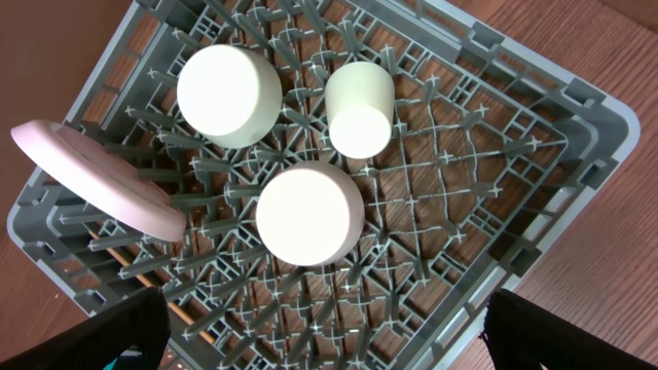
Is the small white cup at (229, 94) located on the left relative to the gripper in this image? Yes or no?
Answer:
Yes
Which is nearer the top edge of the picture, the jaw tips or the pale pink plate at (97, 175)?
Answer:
The pale pink plate at (97, 175)
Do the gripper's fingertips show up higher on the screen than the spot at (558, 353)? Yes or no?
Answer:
Yes
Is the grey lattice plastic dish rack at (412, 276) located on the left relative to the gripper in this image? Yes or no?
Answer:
No
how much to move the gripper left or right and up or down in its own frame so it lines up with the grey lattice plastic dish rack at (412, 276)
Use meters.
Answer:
right: 0.100, down: 0.190
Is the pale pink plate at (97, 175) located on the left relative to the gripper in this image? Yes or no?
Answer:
Yes
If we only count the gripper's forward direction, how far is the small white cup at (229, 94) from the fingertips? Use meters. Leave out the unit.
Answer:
0.290
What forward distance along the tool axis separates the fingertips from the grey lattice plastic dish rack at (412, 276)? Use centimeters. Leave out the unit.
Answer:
23.8
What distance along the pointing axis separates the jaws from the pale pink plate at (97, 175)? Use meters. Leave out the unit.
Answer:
0.182
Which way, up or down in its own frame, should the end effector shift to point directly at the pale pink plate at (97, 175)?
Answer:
down
